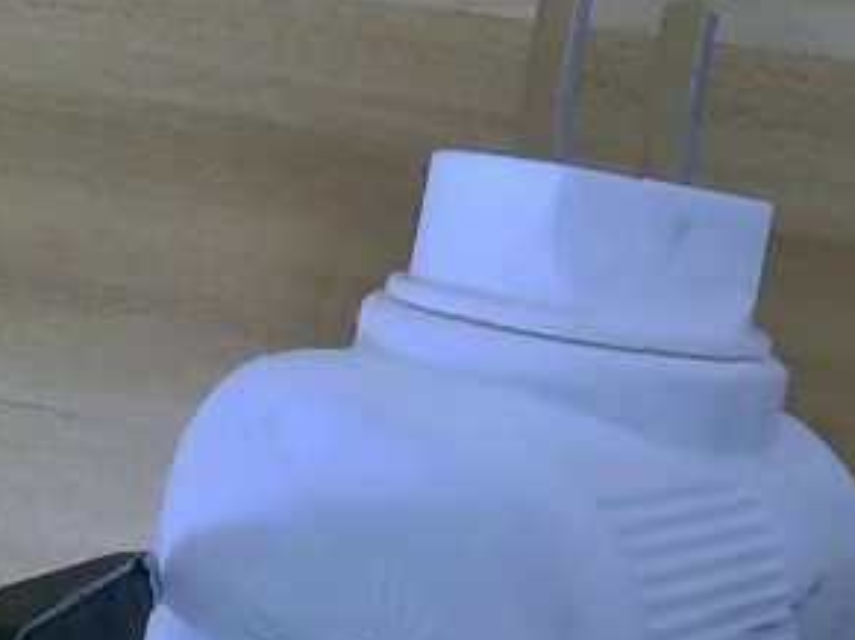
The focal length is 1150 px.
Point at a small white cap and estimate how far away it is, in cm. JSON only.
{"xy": [530, 245], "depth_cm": 8.3}
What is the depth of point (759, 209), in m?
0.088
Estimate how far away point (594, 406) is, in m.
0.083
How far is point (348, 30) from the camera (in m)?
0.117
